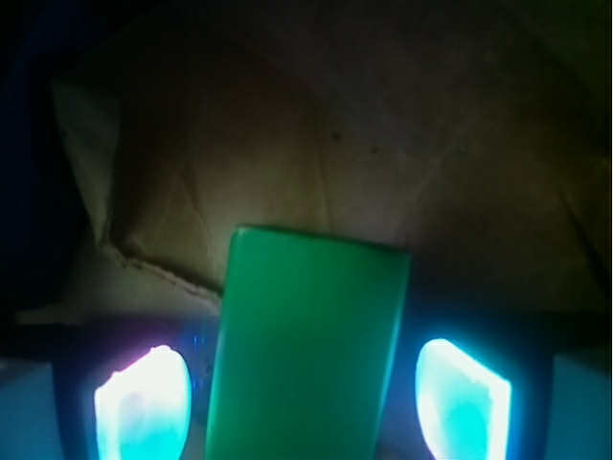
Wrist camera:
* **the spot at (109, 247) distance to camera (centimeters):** 7.8
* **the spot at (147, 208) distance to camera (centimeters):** 7.8
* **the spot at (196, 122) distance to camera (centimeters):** 7.8
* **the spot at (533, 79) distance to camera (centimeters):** 7.3
